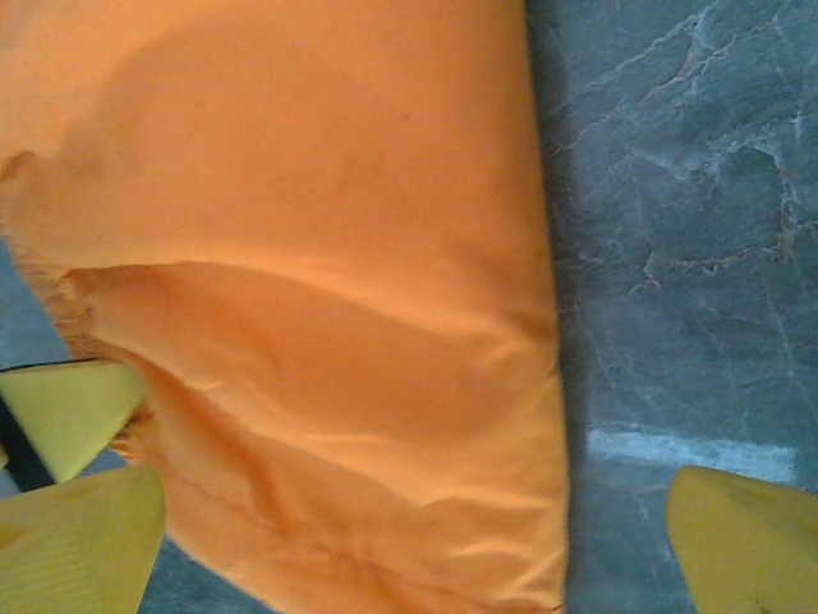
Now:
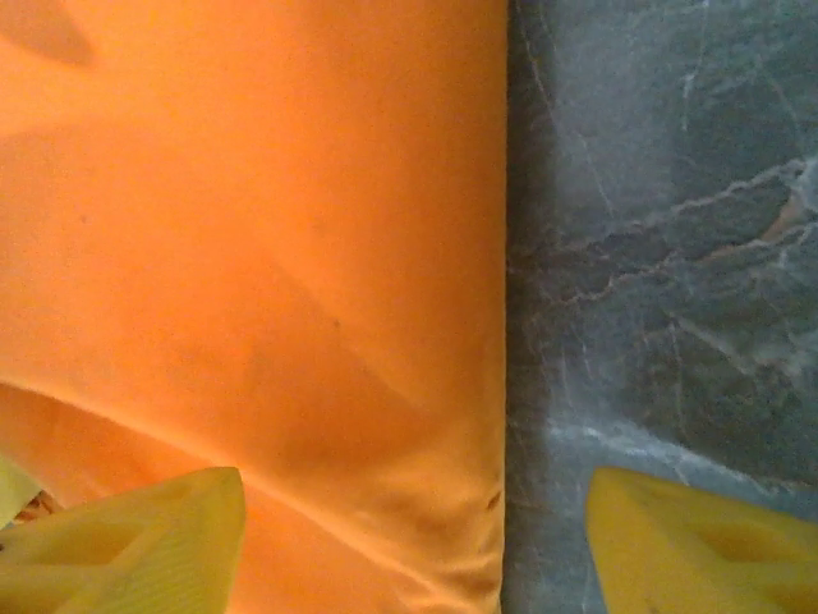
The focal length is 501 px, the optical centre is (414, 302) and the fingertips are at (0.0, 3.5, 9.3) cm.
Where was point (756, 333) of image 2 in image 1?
[685, 147]
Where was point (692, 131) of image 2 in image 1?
[623, 9]
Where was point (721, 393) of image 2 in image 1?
[667, 199]
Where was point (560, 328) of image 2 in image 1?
[549, 176]
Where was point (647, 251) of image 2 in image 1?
[604, 102]
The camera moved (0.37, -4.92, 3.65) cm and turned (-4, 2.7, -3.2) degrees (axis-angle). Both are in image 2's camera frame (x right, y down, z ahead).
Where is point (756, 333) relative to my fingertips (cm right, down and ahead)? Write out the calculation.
In image 1: (685, 147)
Lens distortion: small
With the camera's turn undone = (685, 147) rotated by (4, -2.7, 3.2) degrees = (670, 127)
Disparity in y = 127 - 333 = -206 px
Pixels from centre = 127 - 302 = -175 px
Depth = (focal length × move down - pixels from centre × move ahead) / disparity = (501 × (-4.92) - (-175) × 3.65) / (-206) = (-2464.92 - (-638.75)) / (-206) = -1826.17 / (-206) = 8.9 cm
Right of the camera = (x - centre x) × depth / focal length = (756 - 414) × 8.9 / 501 = 6.1 cm
Down from the camera = (y - centre y) × depth / focal length = (333 - 302) × 8.9 / 501 = 0.6 cm
From the fingertips = (right, down, depth) - fingertips = (6.1, 0.6, 8.9) - (0.0, 3.5, 9.3) = (6.1, -2.9, -0.4) cm
Between the fingers? no
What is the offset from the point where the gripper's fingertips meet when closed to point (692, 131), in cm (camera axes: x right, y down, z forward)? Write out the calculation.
In image 1: (623, 9)
Lens distortion: small
With the camera's turn undone = (623, 9) rotated by (4, -2.7, 3.2) degrees = (621, -22)
Disparity in y = -22 - 131 = -153 px
Pixels from centre = -22 - 302 = -324 px
Depth = (focal length × move down - pixels from centre × move ahead) / disparity = (501 × (-4.92) - (-324) × 3.65) / (-153) = (-2464.92 - (-1182.6)) / (-153) = -1282.32 / (-153) = 8.4 cm
Right of the camera = (x - centre x) × depth / focal length = (692 - 414) × 8.4 / 501 = 4.7 cm
Down from the camera = (y - centre y) × depth / focal length = (131 - 302) × 8.4 / 501 = -2.9 cm
From the fingertips = (right, down, depth) - fingertips = (4.7, -2.9, 8.4) - (0.0, 3.5, 9.3) = (4.7, -6.4, -0.9) cm
Between the fingers? no
